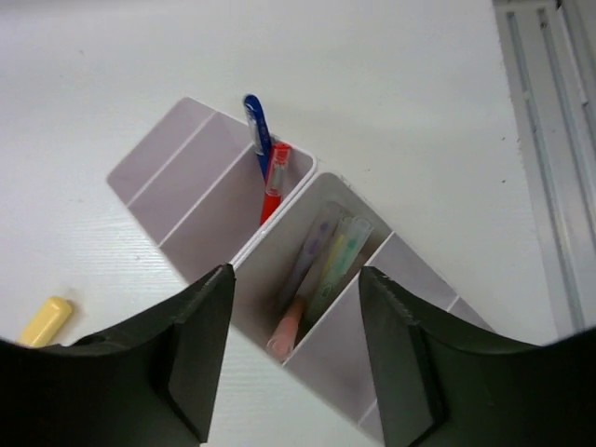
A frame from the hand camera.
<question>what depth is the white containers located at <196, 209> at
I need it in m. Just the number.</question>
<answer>0.217</answer>
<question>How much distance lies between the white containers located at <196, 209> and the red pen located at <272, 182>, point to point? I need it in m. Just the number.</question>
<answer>0.048</answer>
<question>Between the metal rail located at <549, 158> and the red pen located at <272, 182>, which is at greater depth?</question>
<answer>metal rail</answer>
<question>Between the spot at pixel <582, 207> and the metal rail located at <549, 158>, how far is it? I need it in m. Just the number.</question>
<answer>0.050</answer>
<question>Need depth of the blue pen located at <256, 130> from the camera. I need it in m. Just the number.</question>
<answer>0.207</answer>
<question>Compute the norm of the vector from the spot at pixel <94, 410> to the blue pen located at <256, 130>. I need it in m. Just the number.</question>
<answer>0.171</answer>
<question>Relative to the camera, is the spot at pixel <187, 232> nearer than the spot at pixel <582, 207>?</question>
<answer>Yes.</answer>
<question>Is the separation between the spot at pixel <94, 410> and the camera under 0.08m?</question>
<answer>Yes.</answer>
